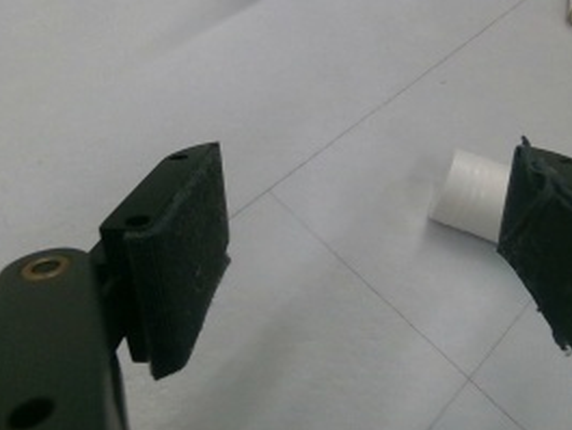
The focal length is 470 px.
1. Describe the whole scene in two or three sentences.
Two dark gripper fingers with rough black pads reach in from the left and right over a pale surface marked with thin straight lines. A white cylinder-shaped object lies on the surface, partly hidden behind the right finger. The picture is rather dim, and a small part of something else shows at the top right corner.
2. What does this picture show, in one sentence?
It shows a black two-fingered gripper held open above a light surface with thin lines, with a white cylindrical object partly behind the right finger.
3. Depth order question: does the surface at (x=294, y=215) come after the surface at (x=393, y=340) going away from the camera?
yes
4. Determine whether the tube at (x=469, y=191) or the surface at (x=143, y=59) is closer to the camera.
the tube at (x=469, y=191)
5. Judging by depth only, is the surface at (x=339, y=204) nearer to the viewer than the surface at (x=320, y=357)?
no
